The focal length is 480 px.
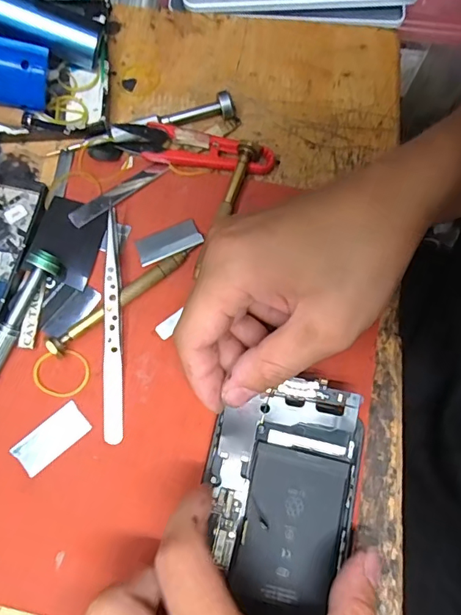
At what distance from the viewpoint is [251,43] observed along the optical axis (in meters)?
0.333

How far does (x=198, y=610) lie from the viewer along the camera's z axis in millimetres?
177

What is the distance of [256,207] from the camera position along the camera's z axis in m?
0.292

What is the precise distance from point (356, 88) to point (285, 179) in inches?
3.42

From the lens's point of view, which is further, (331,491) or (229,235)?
(331,491)

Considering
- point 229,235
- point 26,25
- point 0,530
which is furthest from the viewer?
point 26,25

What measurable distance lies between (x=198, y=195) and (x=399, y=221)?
133 mm

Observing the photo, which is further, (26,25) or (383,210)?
(26,25)

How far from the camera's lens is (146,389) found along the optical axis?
26.4cm

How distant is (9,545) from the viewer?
9.52 inches

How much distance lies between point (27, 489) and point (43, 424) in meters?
0.033

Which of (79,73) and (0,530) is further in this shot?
(79,73)

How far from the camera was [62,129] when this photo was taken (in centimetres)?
30.1

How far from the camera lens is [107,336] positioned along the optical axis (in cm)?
26.3

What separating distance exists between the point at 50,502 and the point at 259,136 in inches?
9.87

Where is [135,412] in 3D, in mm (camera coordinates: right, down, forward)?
(-52, 57, 261)

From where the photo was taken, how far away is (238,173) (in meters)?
0.291

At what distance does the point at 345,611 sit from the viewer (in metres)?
0.202

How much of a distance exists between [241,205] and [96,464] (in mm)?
169

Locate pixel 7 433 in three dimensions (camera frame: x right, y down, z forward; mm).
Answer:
(-119, 67, 256)

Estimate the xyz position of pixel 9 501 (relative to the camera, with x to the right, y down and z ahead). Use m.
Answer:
(-0.113, 0.099, 0.247)

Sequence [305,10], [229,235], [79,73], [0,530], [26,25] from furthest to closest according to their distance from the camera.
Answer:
[305,10] > [79,73] > [26,25] > [0,530] > [229,235]

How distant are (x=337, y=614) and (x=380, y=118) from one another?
11.22 inches
